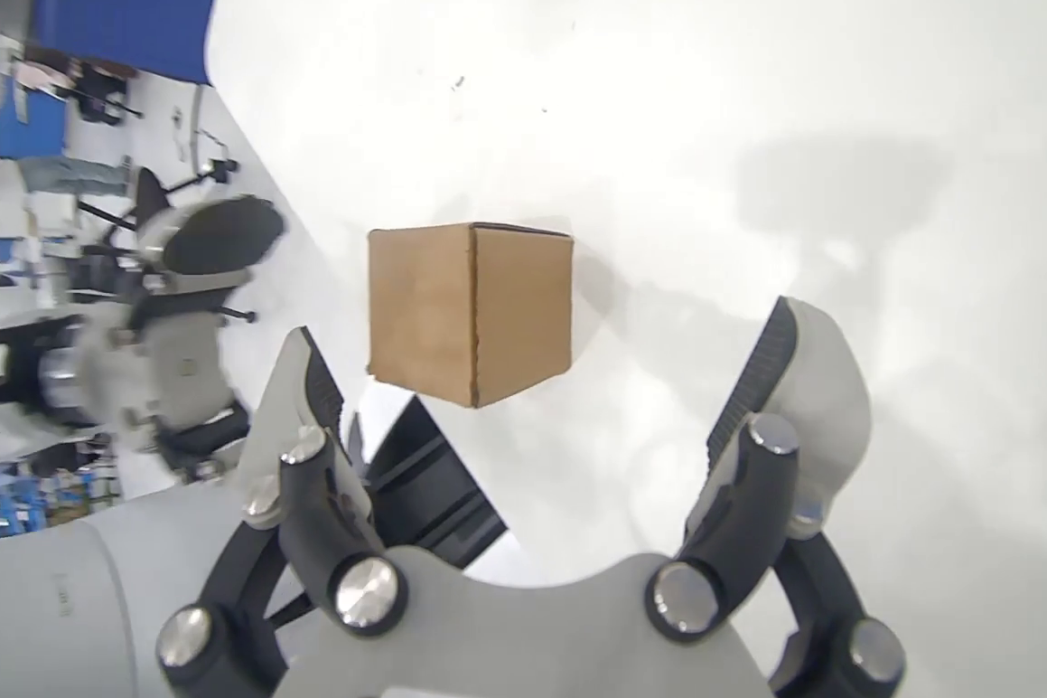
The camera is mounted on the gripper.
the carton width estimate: 11.0 centimetres
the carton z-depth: 18.6 centimetres
